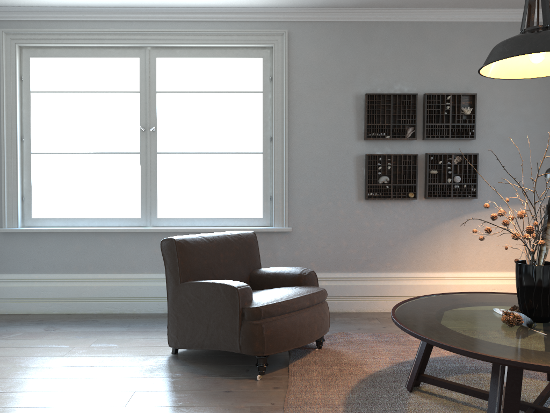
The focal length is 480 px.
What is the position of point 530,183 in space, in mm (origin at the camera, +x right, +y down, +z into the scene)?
(2354, -182, 4389)

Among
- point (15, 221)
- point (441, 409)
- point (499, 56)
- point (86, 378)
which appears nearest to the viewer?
point (499, 56)

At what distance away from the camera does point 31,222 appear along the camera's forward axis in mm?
4374

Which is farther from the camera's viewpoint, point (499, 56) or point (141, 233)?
point (141, 233)

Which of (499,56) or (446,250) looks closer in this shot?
(499,56)

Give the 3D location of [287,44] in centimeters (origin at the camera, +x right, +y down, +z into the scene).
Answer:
(11, -143, 429)

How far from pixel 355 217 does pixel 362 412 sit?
2249mm

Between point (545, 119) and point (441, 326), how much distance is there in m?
3.14

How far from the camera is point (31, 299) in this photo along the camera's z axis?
4.31m

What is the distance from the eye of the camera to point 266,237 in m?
4.37

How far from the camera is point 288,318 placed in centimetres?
285

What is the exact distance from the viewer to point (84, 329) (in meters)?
3.80

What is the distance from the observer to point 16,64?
4296 mm

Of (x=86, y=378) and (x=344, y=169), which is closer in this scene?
(x=86, y=378)

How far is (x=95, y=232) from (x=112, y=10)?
2.00 metres

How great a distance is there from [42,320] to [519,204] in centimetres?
438

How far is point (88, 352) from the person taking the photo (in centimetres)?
326

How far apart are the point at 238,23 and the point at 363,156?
166 centimetres

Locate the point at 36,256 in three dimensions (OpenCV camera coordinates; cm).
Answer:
(-217, 48, 434)

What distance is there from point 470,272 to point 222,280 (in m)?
2.59

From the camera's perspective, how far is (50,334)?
145 inches

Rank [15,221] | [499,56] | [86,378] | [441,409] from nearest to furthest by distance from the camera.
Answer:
1. [499,56]
2. [441,409]
3. [86,378]
4. [15,221]

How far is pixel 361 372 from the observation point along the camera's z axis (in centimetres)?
285
